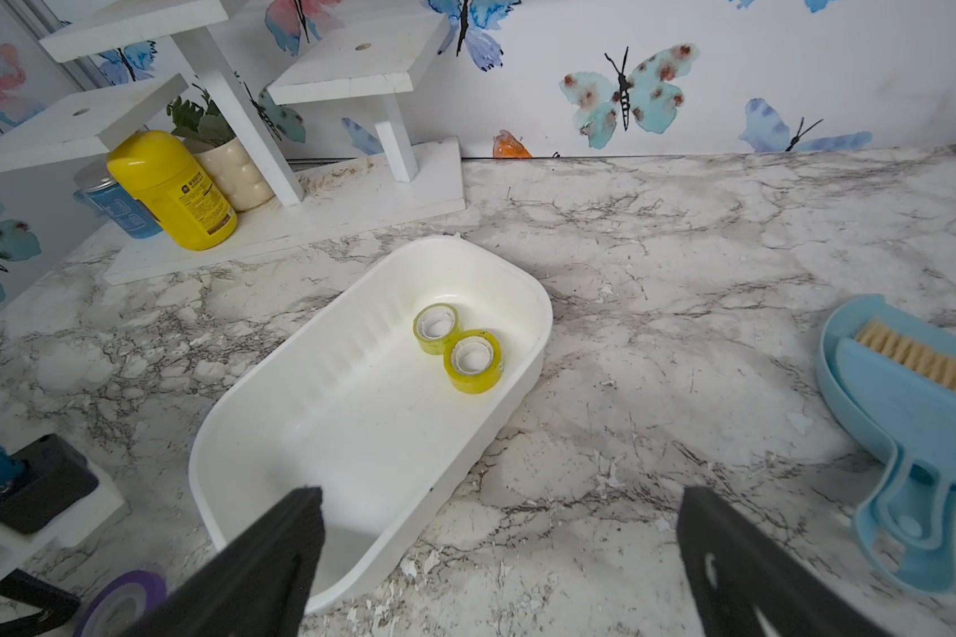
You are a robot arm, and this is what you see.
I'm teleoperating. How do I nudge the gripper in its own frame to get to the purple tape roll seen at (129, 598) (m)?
0.24 m left, 0.19 m down and 0.08 m forward.

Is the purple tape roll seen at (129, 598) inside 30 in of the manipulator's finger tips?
Yes.

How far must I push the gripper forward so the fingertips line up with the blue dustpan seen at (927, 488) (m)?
0.08 m.

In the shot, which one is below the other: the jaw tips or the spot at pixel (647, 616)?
The spot at pixel (647, 616).

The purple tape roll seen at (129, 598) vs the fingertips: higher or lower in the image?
Lower.

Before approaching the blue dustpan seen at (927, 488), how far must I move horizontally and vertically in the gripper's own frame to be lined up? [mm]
237 mm right and 90 mm down.

